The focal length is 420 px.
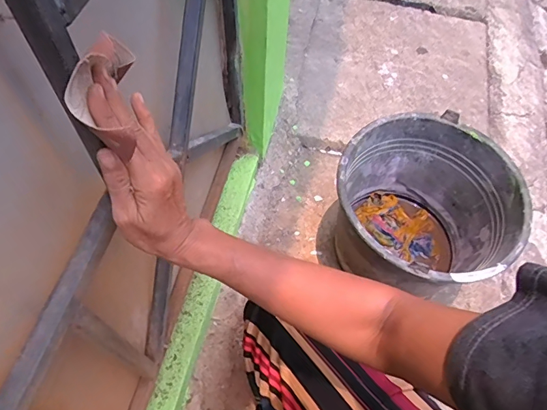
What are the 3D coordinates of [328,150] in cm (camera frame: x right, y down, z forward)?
(13.3, -13.1, 102.0)

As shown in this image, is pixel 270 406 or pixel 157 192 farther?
pixel 270 406

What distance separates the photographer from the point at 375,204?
0.910 meters

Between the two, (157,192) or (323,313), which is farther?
(323,313)

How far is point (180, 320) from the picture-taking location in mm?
728

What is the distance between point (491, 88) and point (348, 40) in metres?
0.424

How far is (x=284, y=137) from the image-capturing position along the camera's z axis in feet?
3.321

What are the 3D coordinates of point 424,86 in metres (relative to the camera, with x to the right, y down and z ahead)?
(0.408, -0.320, 1.129)

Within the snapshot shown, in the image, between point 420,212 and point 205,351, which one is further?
point 420,212

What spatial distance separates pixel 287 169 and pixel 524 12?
1.142m

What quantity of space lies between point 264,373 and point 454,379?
374 mm

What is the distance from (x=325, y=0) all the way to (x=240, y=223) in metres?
0.821

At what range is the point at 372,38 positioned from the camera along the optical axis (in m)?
1.225

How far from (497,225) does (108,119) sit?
65.5 cm

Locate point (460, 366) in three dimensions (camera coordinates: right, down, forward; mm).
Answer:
(121, 105, 271)

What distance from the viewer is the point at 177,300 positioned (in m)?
0.660

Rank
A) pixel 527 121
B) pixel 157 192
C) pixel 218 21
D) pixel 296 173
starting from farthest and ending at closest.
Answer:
1. pixel 527 121
2. pixel 296 173
3. pixel 218 21
4. pixel 157 192

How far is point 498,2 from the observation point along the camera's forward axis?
4.559 ft

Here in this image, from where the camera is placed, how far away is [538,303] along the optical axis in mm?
265

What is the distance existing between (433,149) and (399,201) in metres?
0.157

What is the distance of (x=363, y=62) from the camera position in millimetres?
1166

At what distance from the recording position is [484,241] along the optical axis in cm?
74.4

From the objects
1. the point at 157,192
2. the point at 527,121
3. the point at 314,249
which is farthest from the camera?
the point at 527,121
